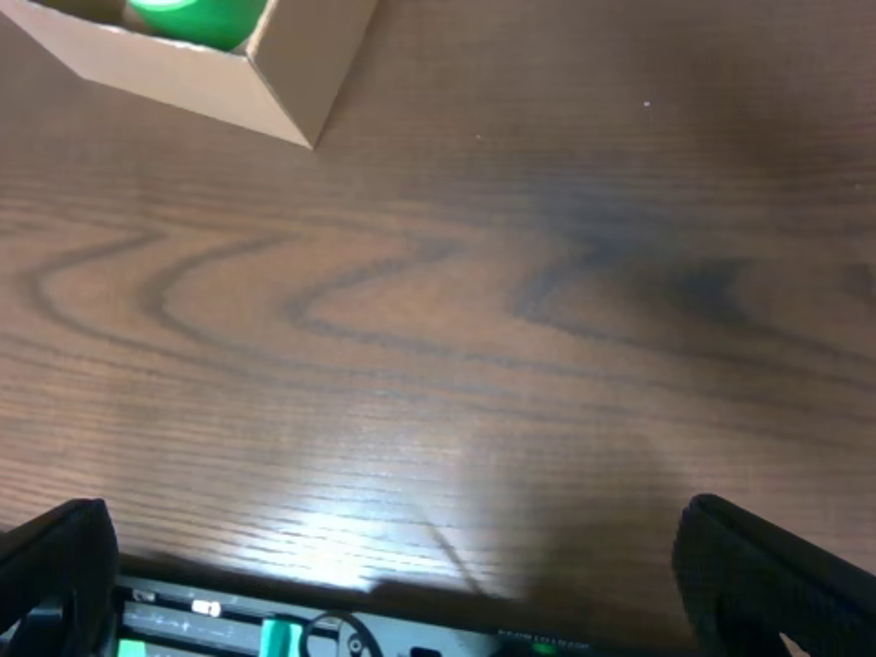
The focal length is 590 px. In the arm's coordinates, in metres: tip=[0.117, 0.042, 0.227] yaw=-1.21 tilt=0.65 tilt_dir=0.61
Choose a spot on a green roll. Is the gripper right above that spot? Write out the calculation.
Green roll: at (207, 30)
Going straight down, the gripper lands at: (473, 473)
Error right in the image ≈ -0.146 m
Error up in the image ≈ 0.254 m
Image right, in the arm's axes = (cos(yaw), sin(yaw)) = (cos(-1.21), sin(-1.21)) = (0.353, -0.936)
Image up, in the arm's axes = (-sin(yaw), cos(yaw)) = (0.936, 0.353)
Move = error right * image right + error up * image up = -0.146 * (0.353, -0.936) + 0.254 * (0.936, 0.353) = (0.186, 0.226) m
Target = tip + move = (0.117, 0.042) + (0.186, 0.226) = (0.303, 0.268) m
Distance to move = sqrt(0.186^2 + 0.226^2) = 0.293 m
Lined up (within 0.02 m)? 0.293 >= 0.02, so no
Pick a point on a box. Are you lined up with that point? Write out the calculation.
Box: at (263, 88)
Going straight down, the gripper lands at: (473, 473)
Error right in the image ≈ -0.099 m
Error up in the image ≈ 0.197 m
Image right, in the arm's axes = (cos(yaw), sin(yaw)) = (cos(-1.21), sin(-1.21)) = (0.353, -0.936)
Image up, in the arm's axes = (-sin(yaw), cos(yaw)) = (0.936, 0.353)
Move = error right * image right + error up * image up = -0.099 * (0.353, -0.936) + 0.197 * (0.936, 0.353) = (0.149, 0.162) m
Target = tip + move = (0.117, 0.042) + (0.149, 0.162) = (0.266, 0.204) m
Distance to move = sqrt(0.149^2 + 0.162^2) = 0.220 m
Lined up (within 0.02 m)? 0.220 >= 0.02, so no
